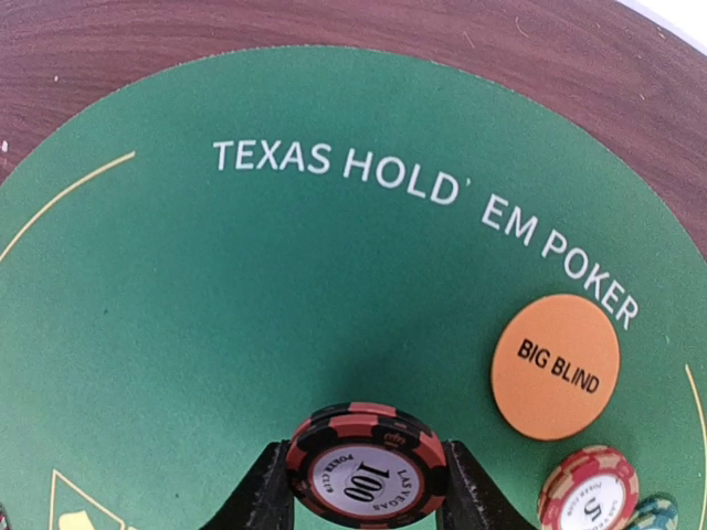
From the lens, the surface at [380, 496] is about 7.9 cm away.
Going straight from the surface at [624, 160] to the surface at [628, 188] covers 1.3 cm.
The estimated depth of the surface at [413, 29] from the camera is 13.0 cm.
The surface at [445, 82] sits 12.4 cm from the camera.
